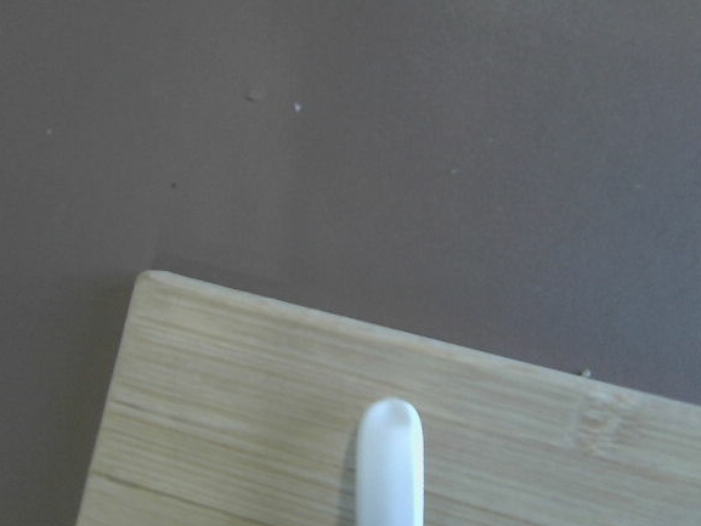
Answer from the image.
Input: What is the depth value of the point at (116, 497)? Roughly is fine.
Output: 7in
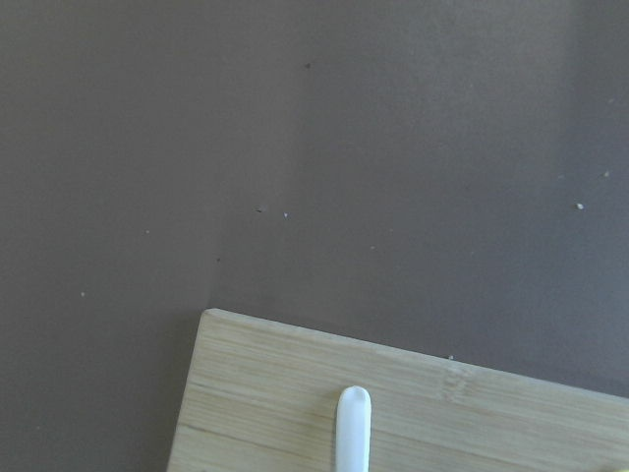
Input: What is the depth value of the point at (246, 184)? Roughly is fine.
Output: 11in
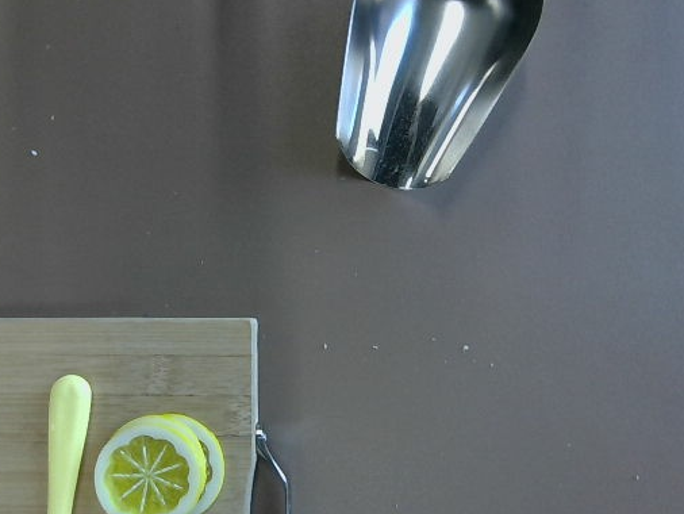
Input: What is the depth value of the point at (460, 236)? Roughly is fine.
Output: 14in
